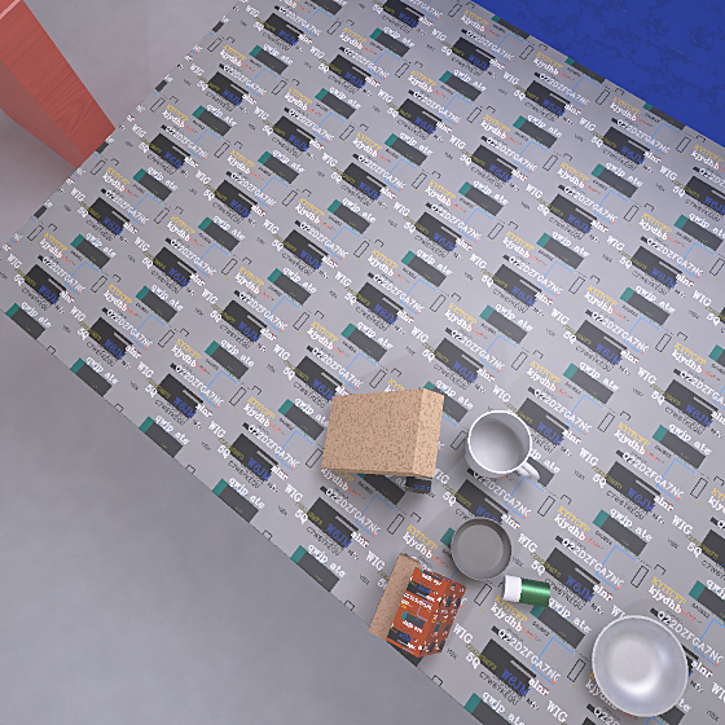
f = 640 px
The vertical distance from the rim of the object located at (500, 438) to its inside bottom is 81 millimetres.
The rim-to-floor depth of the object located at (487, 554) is 17 millimetres.
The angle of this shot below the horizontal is 75 deg.
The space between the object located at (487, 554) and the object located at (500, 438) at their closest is 59 millimetres.
